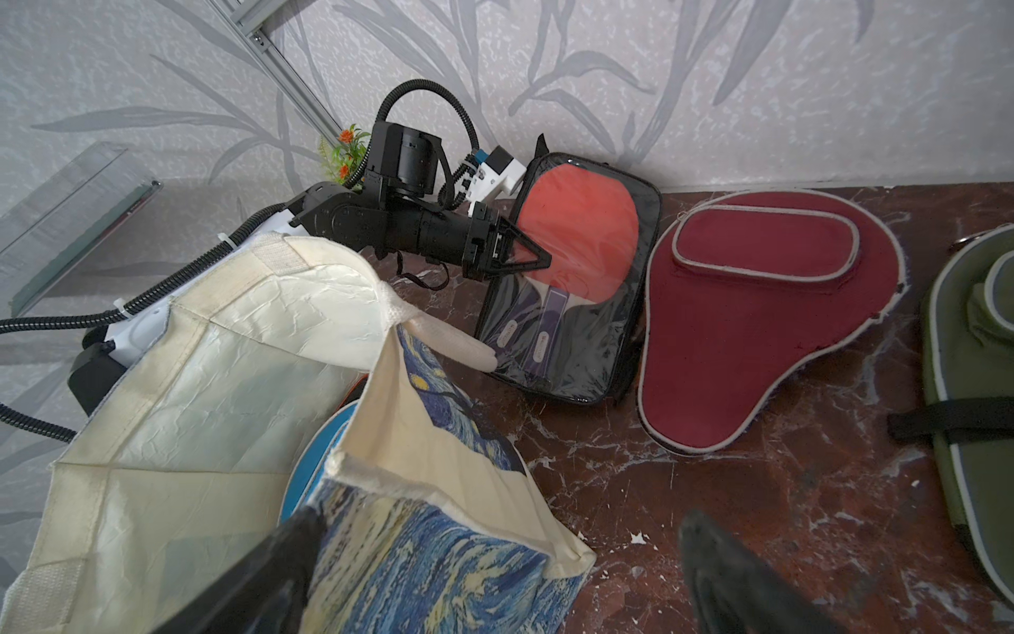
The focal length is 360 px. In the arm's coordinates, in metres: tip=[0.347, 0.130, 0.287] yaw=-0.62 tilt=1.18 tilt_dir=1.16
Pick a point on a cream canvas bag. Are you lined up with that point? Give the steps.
Cream canvas bag: pixel (219, 384)
Going straight down, the gripper lands at: (648, 589)
Error right in the picture ≈ -0.308 m
Error up in the picture ≈ 0.136 m
Picture right, in the arm's axes = (cos(yaw), sin(yaw)) = (cos(-0.62), sin(-0.62)) = (0.814, -0.581)
Picture up, in the arm's axes = (-sin(yaw), cos(yaw)) = (0.581, 0.814)
Move = error right × picture right + error up × picture up = -0.308 × (0.814, -0.581) + 0.136 × (0.581, 0.814) = (-0.172, 0.290) m
Goal = tip + move = (0.347, 0.130) + (-0.172, 0.290) = (0.175, 0.420) m
Distance to move = √((-0.172)² + 0.290²) = 0.337 m
Lined up (within 0.02 m)? 0.337 ≥ 0.02, so no
